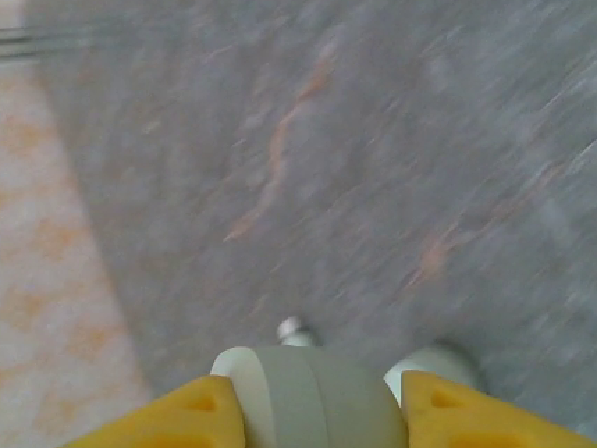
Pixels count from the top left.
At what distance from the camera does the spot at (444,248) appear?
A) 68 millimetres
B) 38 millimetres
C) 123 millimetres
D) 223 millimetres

D

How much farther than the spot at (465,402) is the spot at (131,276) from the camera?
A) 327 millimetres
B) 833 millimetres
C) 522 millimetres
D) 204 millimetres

C

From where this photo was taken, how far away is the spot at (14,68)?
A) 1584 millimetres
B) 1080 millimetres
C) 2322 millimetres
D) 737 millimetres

D

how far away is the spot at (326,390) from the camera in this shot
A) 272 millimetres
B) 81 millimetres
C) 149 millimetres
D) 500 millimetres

B

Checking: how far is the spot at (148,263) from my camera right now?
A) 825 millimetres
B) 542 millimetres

B

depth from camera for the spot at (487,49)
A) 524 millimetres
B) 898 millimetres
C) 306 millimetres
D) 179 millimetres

D

